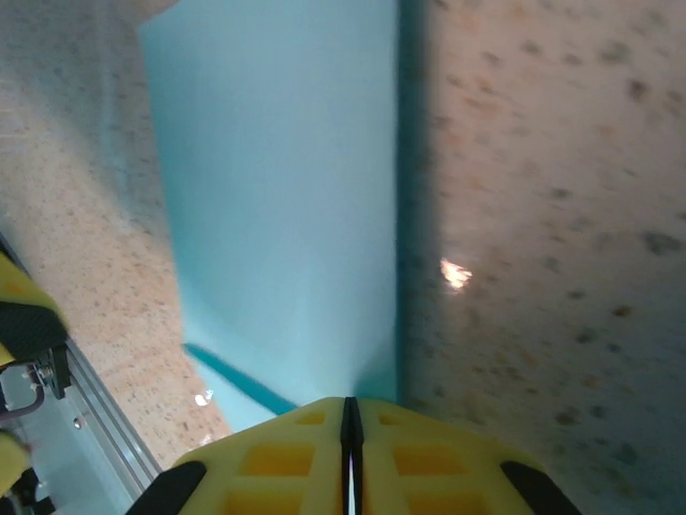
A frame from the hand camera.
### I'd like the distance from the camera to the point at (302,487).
57 mm

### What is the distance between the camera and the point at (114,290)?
218 mm

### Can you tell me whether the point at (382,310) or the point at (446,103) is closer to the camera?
the point at (446,103)

